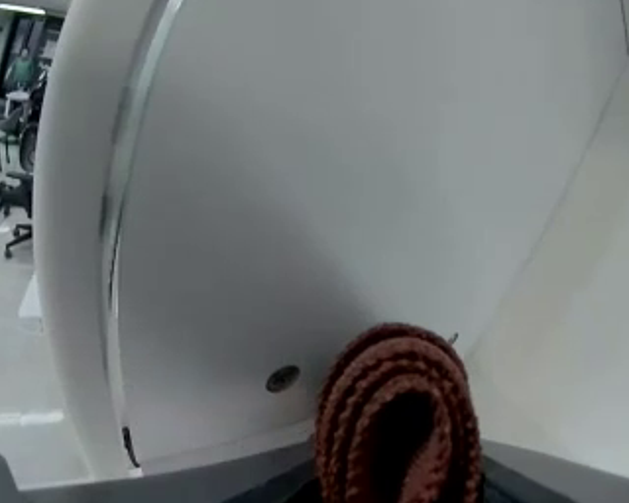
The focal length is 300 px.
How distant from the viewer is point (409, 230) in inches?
4.44

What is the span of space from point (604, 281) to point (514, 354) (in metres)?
0.094

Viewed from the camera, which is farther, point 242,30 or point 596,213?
point 596,213

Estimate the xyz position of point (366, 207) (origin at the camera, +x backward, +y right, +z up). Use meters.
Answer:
(-0.098, 0.017, 0.015)

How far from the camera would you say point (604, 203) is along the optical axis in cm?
15.0

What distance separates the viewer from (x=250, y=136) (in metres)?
0.072

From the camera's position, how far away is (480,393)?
213 millimetres

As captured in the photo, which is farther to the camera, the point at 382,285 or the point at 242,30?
the point at 382,285

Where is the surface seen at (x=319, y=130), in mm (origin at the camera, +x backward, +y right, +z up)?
(-79, 0, 32)

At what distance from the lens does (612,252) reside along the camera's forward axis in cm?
14.2

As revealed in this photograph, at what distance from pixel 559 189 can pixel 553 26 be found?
0.117 m

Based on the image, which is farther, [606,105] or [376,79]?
[606,105]

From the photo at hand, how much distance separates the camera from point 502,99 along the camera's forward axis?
101mm

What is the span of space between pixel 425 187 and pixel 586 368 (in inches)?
7.58

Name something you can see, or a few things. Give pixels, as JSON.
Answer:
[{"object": "cloth", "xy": [396, 448]}]

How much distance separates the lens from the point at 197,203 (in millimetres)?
74

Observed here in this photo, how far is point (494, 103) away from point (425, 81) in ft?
0.133

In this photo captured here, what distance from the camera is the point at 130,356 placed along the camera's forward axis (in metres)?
0.082
